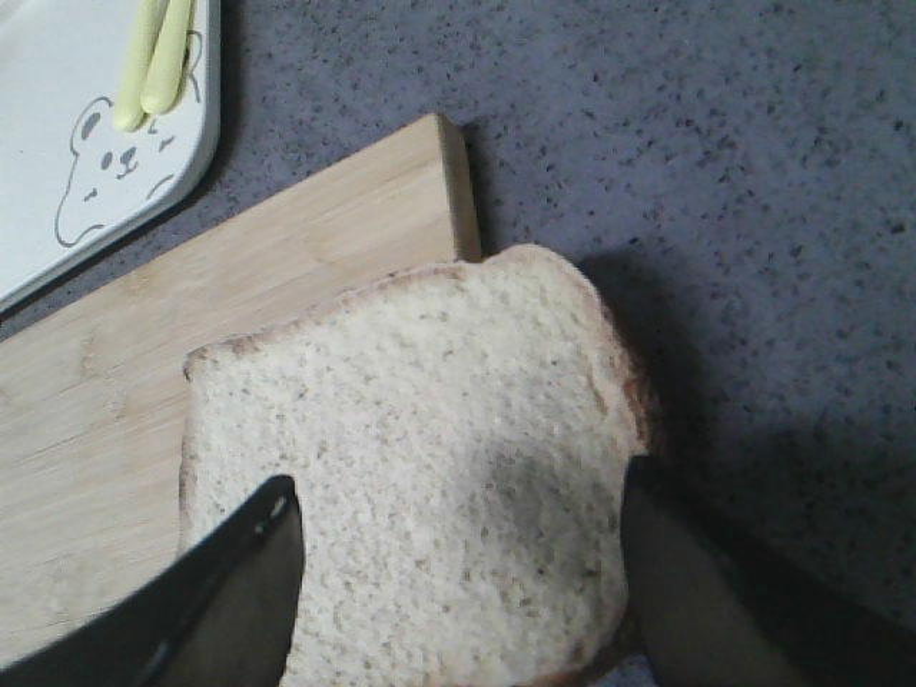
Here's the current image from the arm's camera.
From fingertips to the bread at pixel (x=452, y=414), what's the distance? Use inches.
roughly 2.0 inches

